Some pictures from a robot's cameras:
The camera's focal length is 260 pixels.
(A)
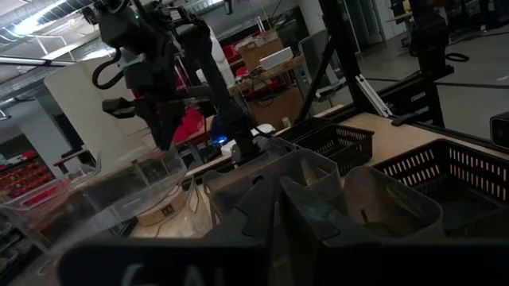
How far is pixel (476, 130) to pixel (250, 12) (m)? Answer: around 3.54 m
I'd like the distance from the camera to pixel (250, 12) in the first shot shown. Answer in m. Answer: around 4.20 m
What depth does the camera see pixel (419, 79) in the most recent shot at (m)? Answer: around 0.80 m
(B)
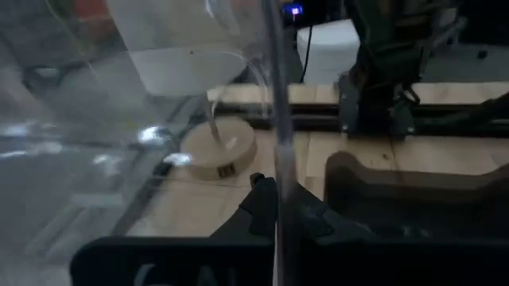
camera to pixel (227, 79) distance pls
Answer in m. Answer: around 0.39 m
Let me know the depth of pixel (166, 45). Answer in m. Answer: around 0.34 m
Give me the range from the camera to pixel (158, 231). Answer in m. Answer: around 0.39 m
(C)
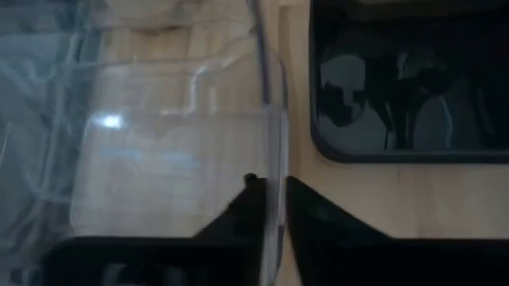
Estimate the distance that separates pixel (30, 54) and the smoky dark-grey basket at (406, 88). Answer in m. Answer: around 0.48 m
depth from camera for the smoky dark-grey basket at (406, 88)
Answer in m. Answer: around 0.27 m
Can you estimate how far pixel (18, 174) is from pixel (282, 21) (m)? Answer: around 0.38 m
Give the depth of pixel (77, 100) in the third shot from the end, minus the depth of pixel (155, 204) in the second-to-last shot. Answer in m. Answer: 0.16 m
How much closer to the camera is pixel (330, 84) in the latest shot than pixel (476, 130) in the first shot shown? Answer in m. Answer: 1.66 m
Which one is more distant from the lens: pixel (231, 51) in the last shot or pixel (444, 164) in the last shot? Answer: pixel (231, 51) in the last shot
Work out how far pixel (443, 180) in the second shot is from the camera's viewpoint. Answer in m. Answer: around 0.39 m
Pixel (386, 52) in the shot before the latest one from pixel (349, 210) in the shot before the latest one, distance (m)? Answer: around 0.23 m
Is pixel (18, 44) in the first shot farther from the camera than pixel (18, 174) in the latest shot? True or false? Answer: true
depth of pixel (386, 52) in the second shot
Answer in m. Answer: around 0.36 m
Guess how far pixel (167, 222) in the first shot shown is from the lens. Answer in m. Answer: around 0.63 m
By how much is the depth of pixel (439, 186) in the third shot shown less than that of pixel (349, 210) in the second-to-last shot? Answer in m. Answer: 0.12 m
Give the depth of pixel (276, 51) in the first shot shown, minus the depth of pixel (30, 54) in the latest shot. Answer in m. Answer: 2.33 m
